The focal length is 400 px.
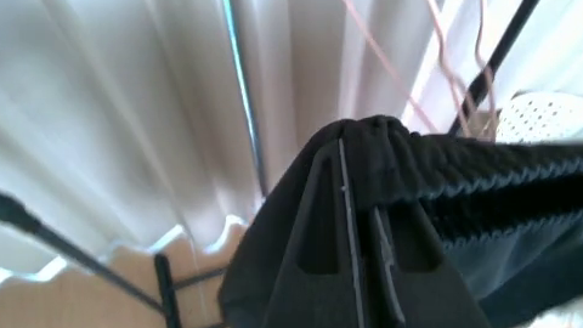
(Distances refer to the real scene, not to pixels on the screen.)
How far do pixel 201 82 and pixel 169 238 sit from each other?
71.3cm

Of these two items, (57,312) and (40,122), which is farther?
(57,312)

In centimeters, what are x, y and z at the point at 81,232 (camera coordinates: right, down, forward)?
(-59.3, 19.5, 117.5)

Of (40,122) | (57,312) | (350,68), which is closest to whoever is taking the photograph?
(40,122)

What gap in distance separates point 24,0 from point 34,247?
0.821 m

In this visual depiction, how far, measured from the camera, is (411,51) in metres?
0.851

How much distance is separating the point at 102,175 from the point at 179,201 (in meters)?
0.190

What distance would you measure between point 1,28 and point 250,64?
350 mm

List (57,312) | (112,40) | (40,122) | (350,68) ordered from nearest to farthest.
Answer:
(112,40) < (40,122) < (350,68) < (57,312)

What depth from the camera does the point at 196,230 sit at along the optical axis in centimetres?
120.9

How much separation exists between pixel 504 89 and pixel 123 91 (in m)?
1.022

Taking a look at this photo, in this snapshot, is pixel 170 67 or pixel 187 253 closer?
pixel 170 67

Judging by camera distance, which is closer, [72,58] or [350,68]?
[72,58]

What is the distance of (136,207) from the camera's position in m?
1.078

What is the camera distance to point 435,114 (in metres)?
1.180

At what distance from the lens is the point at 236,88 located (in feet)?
2.447

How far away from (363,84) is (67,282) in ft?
3.666

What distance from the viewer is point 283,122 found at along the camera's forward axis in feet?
3.091

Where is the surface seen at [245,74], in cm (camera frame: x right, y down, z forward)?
(-8.1, -16.2, 73.3)

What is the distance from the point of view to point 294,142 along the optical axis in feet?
3.502

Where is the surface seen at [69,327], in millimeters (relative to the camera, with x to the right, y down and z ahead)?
(-671, 497, 1249)

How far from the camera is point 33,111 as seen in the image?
693mm

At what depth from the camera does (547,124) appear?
1.354 metres
